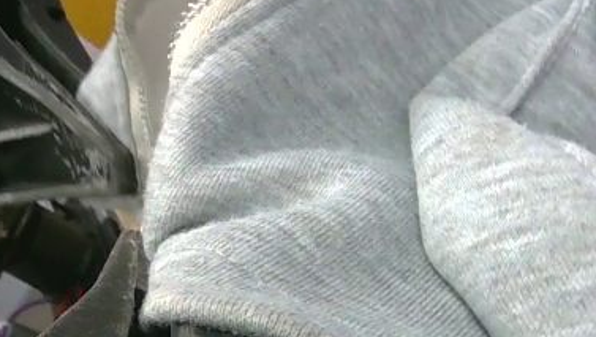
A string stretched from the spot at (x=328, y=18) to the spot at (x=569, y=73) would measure 2.3 in.
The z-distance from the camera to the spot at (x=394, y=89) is 6.6 in.
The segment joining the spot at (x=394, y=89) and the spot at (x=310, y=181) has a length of 1.5 in.
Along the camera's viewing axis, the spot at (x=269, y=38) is 6.1 in out.
